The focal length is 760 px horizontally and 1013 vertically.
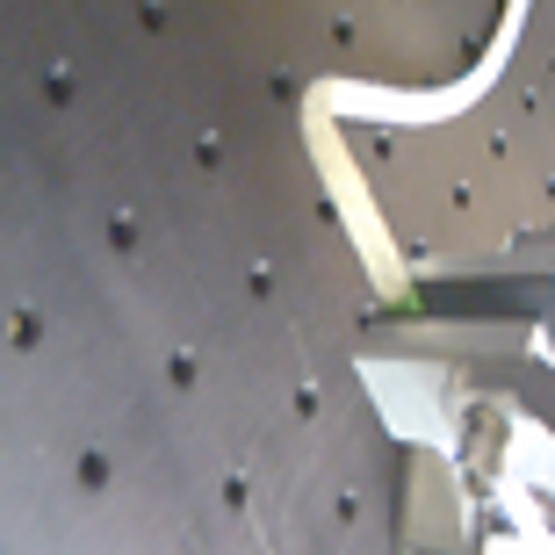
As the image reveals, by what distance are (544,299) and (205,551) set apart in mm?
77

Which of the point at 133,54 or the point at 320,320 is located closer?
the point at 133,54

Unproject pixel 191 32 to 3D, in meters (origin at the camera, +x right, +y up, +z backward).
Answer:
(-0.018, 0.038, -0.154)

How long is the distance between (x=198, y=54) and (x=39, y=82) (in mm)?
36

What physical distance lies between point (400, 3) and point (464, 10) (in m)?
0.031

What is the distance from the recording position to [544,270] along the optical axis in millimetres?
123

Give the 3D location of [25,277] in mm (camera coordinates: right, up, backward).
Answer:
(-45, 0, -129)

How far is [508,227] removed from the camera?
22.8 cm

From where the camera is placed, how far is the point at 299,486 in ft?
0.553

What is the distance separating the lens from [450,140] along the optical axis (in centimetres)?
21.0

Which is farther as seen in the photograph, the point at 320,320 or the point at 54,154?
the point at 320,320

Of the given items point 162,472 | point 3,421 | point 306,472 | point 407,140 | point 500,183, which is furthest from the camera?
point 500,183

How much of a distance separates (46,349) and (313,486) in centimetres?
7.0

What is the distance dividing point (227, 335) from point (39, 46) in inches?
2.29

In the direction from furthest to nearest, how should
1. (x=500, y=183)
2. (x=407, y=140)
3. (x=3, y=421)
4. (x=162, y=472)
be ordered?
(x=500, y=183)
(x=407, y=140)
(x=162, y=472)
(x=3, y=421)

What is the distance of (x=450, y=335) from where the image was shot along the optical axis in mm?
128

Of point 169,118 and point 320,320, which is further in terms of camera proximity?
point 320,320

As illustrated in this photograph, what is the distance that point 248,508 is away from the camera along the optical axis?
0.522 feet

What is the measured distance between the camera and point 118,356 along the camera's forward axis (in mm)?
140

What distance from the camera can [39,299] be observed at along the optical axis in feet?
0.428

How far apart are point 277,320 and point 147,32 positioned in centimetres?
5.4

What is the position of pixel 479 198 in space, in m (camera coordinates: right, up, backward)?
(0.059, 0.018, -0.218)

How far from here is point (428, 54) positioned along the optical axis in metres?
0.205
